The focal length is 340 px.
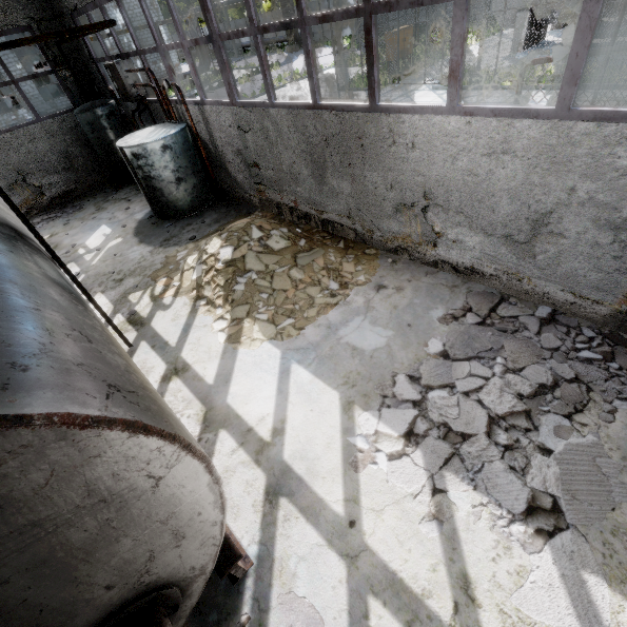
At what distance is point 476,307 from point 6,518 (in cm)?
571

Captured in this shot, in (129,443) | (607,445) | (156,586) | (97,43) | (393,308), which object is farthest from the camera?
(97,43)

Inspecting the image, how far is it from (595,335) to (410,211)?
131 inches

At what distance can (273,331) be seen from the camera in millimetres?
5893

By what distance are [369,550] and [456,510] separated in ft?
3.24

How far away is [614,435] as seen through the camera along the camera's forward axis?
3.74 metres

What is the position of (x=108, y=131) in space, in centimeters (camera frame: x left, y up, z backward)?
(743, 660, -1218)

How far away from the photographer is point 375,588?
10.5ft

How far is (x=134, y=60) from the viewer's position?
3188 centimetres

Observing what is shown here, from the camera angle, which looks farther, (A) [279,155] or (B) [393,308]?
(A) [279,155]

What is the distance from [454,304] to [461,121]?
2.68 metres

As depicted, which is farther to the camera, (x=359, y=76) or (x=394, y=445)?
(x=359, y=76)

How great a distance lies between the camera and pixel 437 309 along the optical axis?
5.58m

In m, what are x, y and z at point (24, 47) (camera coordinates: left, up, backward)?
(31.34, 28.83, -36.50)

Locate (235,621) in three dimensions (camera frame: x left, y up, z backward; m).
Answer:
(0.74, -2.90, -3.21)

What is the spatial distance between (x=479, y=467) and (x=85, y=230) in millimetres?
12403

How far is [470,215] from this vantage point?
5192 mm

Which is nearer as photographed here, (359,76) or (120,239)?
(120,239)

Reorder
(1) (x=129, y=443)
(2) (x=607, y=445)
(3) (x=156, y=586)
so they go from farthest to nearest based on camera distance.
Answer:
(2) (x=607, y=445)
(3) (x=156, y=586)
(1) (x=129, y=443)

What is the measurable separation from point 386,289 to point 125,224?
869 cm

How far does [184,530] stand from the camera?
98.3 inches

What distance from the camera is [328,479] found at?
13.0ft

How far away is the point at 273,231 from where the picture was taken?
7142mm
